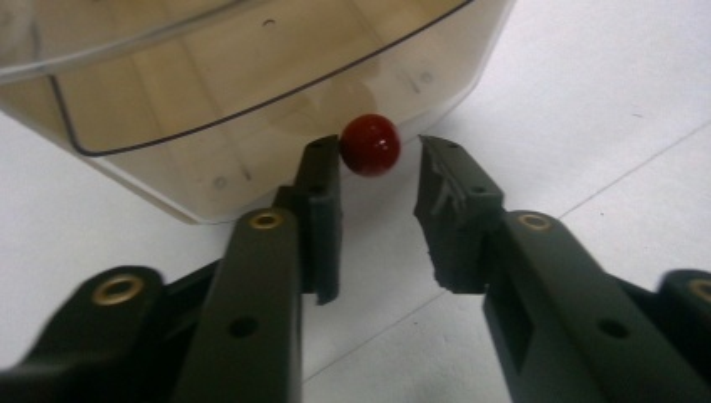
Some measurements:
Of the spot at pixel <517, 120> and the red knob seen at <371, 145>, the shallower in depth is the red knob seen at <371, 145>.
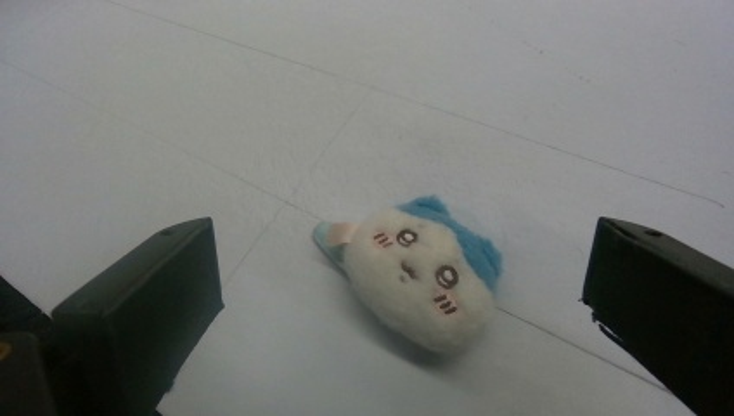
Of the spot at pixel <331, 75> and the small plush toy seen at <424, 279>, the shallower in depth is the small plush toy seen at <424, 279>.
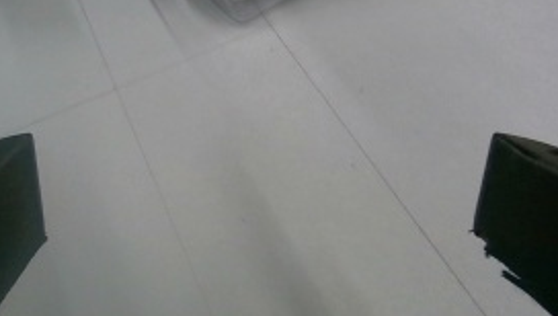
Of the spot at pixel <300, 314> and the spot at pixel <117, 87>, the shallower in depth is the spot at pixel <300, 314>.
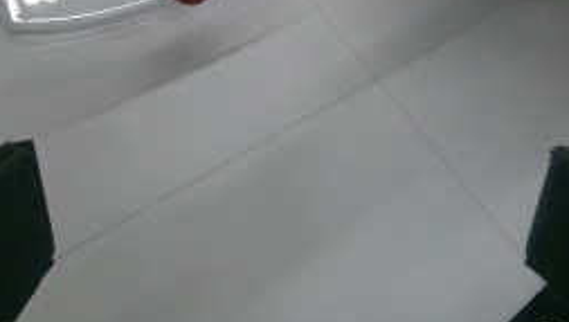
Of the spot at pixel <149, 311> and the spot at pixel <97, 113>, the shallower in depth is the spot at pixel <149, 311>.
